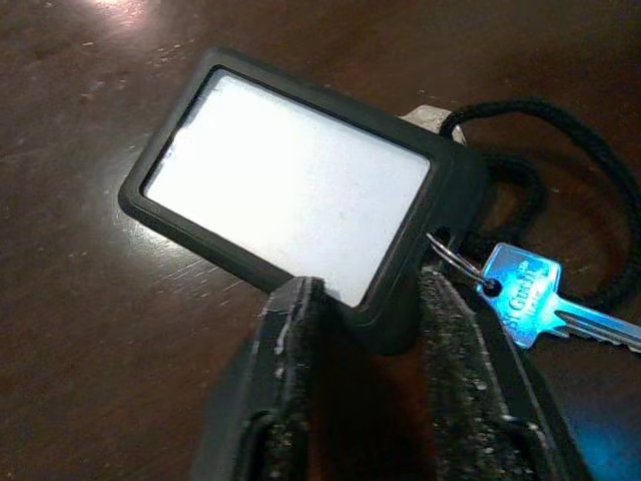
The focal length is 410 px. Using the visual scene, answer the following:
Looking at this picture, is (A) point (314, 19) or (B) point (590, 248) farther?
(A) point (314, 19)

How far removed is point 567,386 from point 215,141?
0.121m

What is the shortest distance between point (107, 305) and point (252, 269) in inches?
2.03

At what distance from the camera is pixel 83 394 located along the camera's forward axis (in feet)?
0.398

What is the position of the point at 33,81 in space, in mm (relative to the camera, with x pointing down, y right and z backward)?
(-62, -114, -156)

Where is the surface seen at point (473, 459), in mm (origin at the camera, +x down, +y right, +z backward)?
(35, 24, -64)

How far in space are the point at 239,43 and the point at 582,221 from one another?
12.7 cm

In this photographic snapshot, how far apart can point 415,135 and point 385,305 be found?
1.95 inches

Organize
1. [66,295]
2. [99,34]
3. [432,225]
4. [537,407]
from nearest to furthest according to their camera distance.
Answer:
[537,407] → [432,225] → [66,295] → [99,34]

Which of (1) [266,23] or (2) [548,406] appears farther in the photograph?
(1) [266,23]

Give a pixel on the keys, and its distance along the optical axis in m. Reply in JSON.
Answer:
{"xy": [530, 300], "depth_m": 0.103}

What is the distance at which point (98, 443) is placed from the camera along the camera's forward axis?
0.117 metres

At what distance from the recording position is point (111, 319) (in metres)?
0.126

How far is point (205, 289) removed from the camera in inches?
4.82

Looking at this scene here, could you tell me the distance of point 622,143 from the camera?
0.378ft

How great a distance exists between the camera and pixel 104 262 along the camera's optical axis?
130mm

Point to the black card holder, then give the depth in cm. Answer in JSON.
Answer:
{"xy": [289, 190], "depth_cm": 11.8}

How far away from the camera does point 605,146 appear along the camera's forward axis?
0.110 meters

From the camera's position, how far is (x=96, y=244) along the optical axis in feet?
0.434
